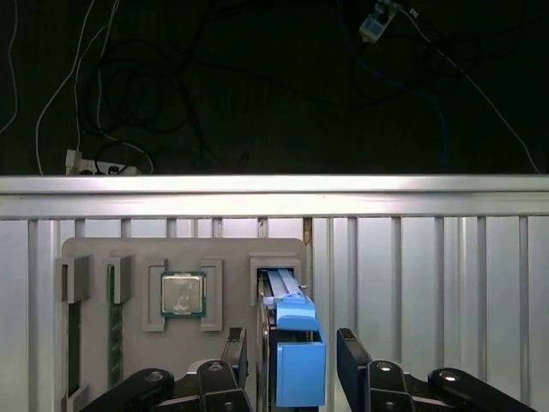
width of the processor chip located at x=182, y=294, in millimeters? 34
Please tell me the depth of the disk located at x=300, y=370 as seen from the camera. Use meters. 0.140
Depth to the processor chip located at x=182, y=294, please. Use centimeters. 27.5
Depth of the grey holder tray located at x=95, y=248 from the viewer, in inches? 11.2
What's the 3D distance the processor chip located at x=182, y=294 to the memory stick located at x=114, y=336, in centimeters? 6.2
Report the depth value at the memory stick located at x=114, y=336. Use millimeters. 270
